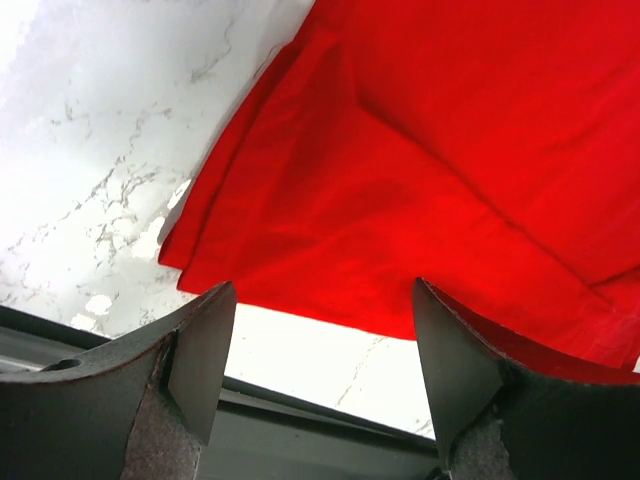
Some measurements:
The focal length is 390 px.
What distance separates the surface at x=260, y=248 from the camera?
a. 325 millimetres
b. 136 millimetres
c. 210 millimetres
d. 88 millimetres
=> c
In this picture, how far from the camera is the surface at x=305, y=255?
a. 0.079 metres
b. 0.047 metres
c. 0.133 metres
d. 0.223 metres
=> d
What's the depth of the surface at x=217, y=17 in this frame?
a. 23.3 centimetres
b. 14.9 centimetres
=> b
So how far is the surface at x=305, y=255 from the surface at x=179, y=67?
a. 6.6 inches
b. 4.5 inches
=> b
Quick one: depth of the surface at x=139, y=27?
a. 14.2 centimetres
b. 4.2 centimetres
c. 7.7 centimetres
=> a
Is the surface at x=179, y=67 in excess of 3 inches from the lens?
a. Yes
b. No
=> a
